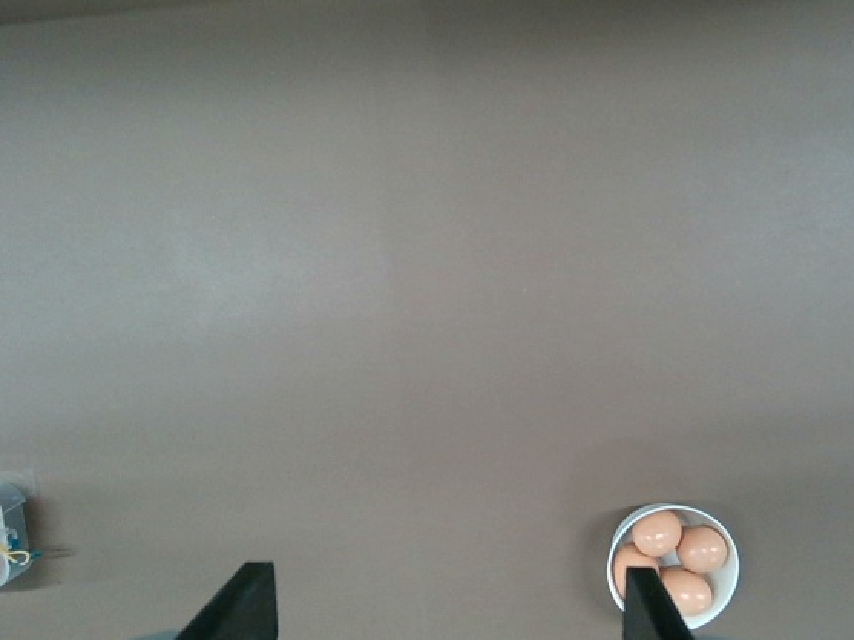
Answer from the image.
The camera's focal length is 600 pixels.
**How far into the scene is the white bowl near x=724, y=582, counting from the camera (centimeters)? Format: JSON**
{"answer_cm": 52.5}

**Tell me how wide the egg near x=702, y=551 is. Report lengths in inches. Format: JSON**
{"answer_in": 1.6}

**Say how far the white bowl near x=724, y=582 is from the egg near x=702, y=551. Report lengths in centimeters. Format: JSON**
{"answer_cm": 4.0}

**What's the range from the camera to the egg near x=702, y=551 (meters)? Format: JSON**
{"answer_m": 0.515}

